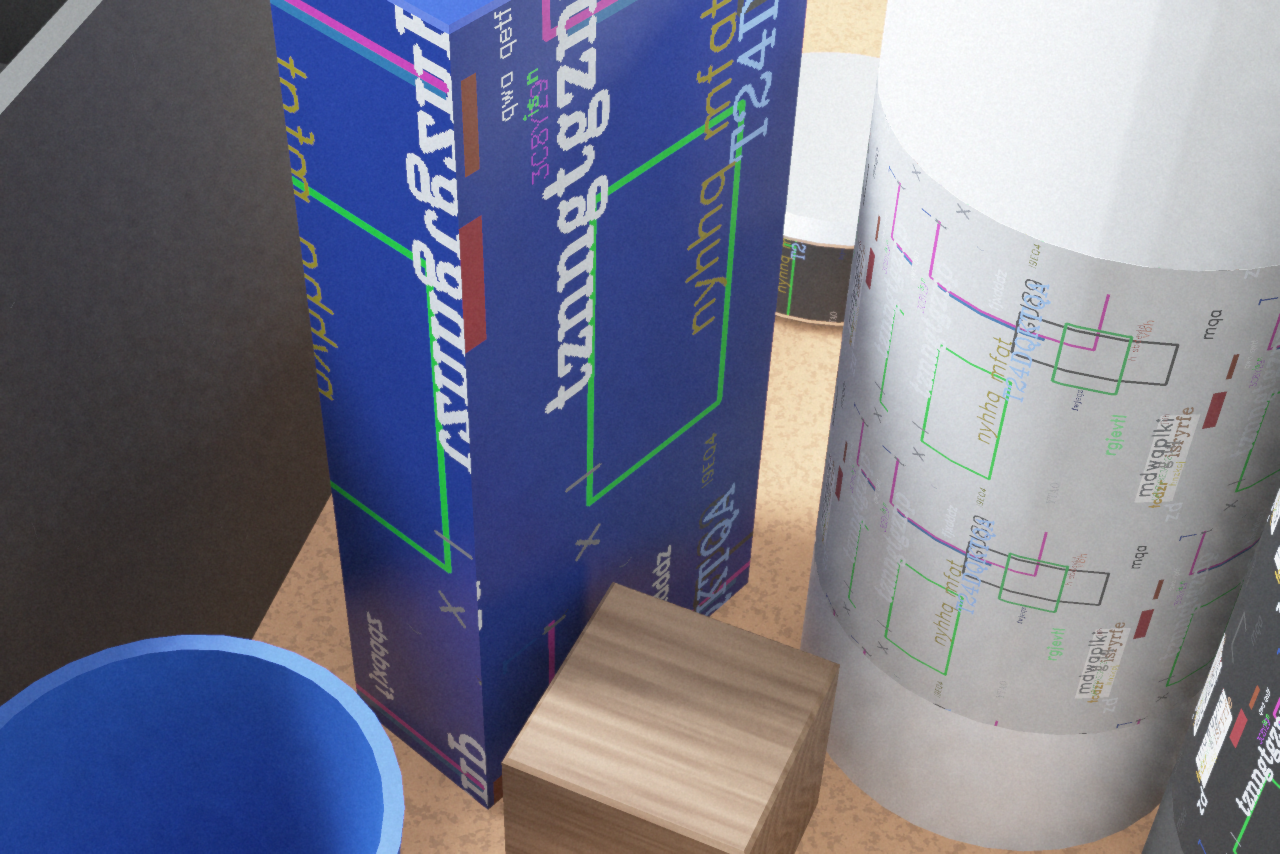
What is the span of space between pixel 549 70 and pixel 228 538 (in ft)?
0.51

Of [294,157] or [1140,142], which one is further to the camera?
[294,157]

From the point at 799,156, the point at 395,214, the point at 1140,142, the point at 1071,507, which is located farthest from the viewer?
the point at 799,156

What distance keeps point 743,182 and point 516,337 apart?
0.06 metres

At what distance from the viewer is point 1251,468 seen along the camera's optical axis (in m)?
0.32

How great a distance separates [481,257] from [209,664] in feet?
0.26

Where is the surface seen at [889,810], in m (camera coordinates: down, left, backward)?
(0.080, -0.052, -0.399)

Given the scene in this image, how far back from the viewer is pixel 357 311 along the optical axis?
0.32m

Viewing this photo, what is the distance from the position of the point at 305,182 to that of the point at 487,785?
0.14 metres

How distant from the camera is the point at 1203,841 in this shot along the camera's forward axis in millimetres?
337

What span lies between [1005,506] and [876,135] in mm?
67

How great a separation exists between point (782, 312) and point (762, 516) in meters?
0.07

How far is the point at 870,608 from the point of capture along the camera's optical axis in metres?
0.37

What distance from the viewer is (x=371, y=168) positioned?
0.29m

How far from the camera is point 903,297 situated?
1.042ft

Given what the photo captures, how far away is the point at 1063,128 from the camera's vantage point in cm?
27.4

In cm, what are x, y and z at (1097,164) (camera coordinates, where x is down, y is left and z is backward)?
(-3.8, -6.6, -27.5)

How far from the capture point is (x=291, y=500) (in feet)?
1.42

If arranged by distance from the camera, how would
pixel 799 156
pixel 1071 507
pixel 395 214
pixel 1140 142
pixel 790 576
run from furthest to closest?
pixel 799 156, pixel 790 576, pixel 1071 507, pixel 395 214, pixel 1140 142

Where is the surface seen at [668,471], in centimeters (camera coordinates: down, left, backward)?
(0.9, -0.6, -38.1)

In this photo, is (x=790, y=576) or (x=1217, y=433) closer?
(x=1217, y=433)

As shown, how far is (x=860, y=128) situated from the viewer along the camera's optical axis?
1.678ft
